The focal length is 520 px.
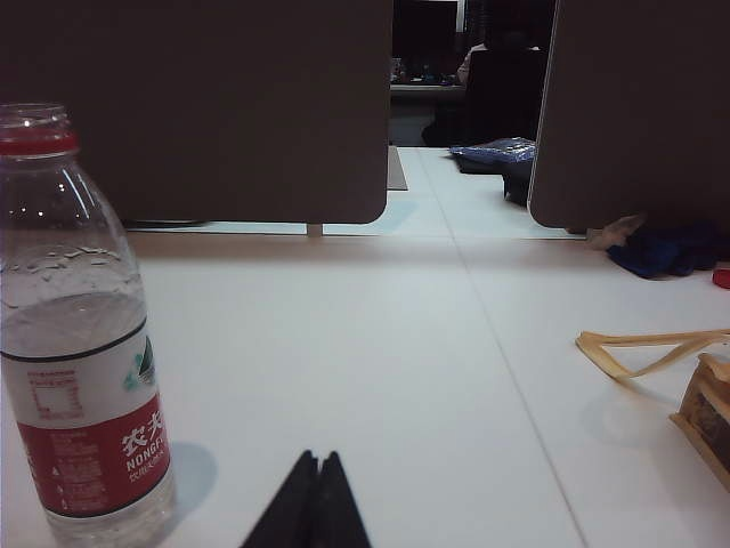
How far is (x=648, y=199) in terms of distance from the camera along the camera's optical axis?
70.8cm

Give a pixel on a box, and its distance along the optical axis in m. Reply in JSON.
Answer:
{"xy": [707, 412], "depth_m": 0.361}

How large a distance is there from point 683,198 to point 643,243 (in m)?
0.098

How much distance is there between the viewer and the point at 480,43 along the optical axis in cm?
341.8

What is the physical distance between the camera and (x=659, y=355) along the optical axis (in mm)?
474

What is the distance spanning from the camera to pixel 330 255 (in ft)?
2.230

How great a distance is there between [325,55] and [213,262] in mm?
287

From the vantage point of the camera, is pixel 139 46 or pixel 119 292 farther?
pixel 139 46

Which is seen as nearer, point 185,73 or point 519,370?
point 519,370

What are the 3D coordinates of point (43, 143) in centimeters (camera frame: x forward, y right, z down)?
(21.4, -13.5, -5.3)

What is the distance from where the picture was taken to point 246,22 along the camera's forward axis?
61.2cm

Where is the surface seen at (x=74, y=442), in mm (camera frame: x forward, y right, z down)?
(239, -136, 78)

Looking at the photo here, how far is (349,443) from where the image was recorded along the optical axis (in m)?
0.357

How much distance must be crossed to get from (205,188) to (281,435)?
1.441ft

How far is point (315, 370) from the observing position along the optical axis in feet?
1.431

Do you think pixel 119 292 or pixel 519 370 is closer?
pixel 119 292

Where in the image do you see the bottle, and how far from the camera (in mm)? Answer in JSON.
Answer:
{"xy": [79, 331], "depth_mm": 225}

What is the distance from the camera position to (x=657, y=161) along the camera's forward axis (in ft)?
2.247

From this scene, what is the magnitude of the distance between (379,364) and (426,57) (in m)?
3.829

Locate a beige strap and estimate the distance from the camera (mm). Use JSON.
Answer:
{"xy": [645, 348], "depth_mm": 483}
